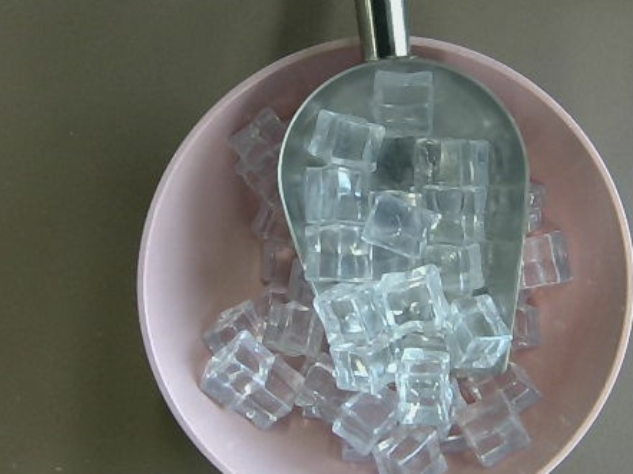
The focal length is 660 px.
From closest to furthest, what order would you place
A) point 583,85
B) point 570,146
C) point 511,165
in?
point 511,165 < point 570,146 < point 583,85

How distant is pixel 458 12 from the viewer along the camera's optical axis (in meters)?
0.367

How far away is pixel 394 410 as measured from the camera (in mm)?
286

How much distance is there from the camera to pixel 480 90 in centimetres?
24.7

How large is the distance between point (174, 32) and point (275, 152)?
11.7 cm

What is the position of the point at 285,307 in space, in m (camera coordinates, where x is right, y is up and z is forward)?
(-0.014, -0.033, 0.313)

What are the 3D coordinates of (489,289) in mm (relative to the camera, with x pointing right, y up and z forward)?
(74, -23, 279)

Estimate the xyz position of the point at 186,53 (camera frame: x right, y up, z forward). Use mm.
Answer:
(-71, 101, 369)

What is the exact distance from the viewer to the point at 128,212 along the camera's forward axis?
0.370 m

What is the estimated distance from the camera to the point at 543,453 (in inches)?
10.88

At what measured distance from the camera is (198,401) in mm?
288

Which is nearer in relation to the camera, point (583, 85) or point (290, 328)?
point (290, 328)

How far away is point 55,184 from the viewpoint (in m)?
0.370

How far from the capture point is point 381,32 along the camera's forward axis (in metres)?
0.248

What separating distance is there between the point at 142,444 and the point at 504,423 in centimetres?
19.9

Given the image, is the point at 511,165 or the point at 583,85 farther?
the point at 583,85

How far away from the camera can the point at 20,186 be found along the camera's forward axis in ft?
1.215

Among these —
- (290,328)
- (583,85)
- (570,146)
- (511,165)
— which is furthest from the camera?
(583,85)

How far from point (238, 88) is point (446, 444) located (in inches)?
7.08

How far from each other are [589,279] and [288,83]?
162mm

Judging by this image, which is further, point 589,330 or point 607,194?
point 589,330

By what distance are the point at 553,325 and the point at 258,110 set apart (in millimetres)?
174
